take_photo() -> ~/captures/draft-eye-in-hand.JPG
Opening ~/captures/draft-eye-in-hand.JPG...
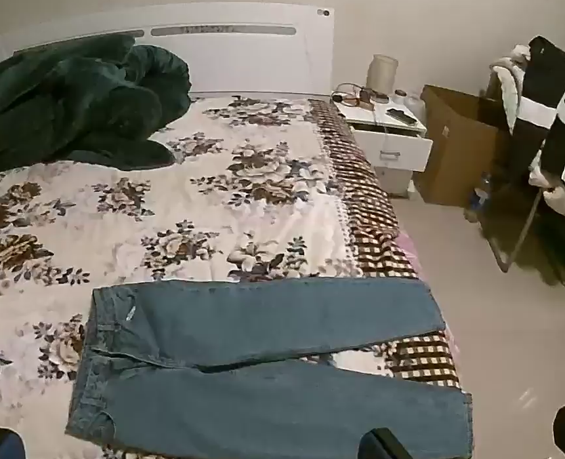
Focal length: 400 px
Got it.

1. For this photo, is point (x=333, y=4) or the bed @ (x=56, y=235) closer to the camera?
The bed @ (x=56, y=235).
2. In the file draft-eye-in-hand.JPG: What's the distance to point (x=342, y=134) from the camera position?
2.07 m.
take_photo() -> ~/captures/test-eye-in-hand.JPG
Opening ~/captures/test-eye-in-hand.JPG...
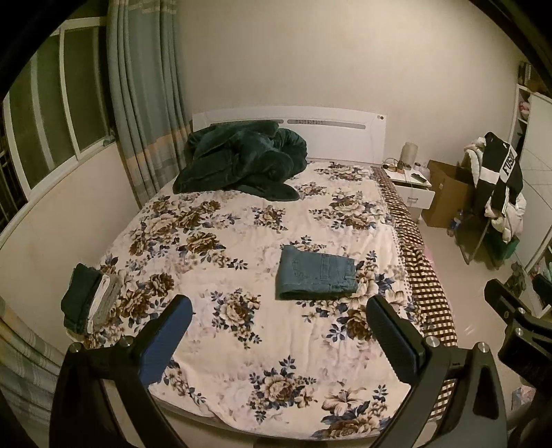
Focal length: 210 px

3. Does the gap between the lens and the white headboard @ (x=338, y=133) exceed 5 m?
Nope.
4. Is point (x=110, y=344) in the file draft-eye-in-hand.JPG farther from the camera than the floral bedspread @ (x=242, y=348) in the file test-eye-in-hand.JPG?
Yep.
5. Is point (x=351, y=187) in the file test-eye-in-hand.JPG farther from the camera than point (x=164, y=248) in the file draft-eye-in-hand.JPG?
Yep.
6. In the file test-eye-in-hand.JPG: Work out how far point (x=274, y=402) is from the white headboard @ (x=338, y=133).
2.41 m.
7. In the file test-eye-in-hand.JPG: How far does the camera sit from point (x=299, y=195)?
1.59 m.
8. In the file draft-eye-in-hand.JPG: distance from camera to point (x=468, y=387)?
1.65 m.
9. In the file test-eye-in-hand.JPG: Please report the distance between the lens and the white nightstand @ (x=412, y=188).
1.83 m.
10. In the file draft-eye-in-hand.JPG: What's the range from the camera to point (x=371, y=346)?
1.07 m.
